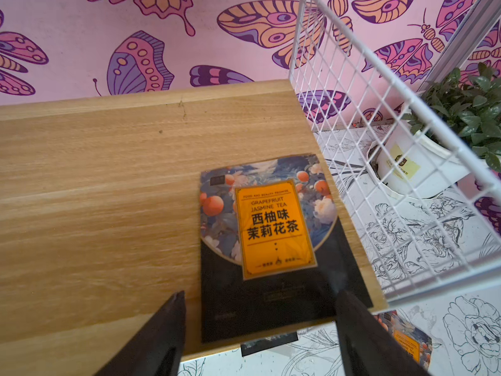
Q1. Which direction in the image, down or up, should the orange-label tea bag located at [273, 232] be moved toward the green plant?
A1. up

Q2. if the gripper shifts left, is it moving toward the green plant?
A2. nope

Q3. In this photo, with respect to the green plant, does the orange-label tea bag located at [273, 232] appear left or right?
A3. left

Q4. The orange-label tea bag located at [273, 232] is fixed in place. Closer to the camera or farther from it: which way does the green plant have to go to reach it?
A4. closer

